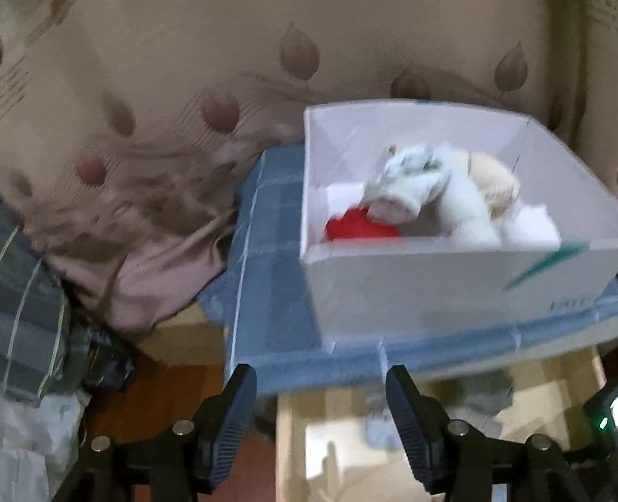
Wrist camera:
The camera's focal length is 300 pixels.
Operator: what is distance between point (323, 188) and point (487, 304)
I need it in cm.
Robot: 24.4 cm
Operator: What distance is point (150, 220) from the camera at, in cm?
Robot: 53.8 cm
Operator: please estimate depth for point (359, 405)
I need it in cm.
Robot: 30.9 cm
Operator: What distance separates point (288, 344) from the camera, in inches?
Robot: 9.1 in
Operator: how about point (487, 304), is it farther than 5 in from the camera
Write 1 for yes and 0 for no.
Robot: 1
